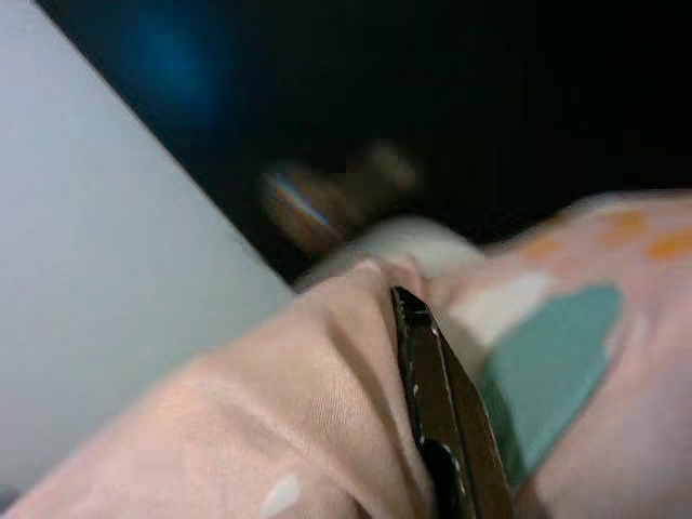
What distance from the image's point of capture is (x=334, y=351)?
0.080 m

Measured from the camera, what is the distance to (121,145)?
0.426 m

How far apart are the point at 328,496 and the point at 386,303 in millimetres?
40

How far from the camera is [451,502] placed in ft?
0.217

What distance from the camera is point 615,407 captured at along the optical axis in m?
0.074

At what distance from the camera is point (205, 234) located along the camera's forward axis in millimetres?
478

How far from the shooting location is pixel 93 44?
13.84 inches

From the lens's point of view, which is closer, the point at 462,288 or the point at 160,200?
the point at 462,288

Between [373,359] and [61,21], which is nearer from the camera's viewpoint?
[373,359]

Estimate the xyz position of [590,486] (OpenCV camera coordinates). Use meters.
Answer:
(0.040, 0.037, 0.071)

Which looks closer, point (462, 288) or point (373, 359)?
point (373, 359)

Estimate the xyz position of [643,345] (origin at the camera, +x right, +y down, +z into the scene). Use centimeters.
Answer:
(5.3, 1.6, 7.8)

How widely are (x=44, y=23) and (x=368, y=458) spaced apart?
1.544 ft

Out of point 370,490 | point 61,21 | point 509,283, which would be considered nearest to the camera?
point 370,490

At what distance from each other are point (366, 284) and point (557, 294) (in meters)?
0.044

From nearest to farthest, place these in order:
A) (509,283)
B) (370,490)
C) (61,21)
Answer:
(370,490) → (509,283) → (61,21)

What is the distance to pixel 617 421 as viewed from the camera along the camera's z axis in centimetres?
7.3

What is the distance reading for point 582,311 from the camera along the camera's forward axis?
9.0cm

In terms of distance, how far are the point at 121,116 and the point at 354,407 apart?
44.0 cm

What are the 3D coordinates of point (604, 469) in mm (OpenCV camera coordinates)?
(42, 35, 72)

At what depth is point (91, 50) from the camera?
0.352 meters

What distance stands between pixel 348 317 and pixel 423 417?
0.088 feet
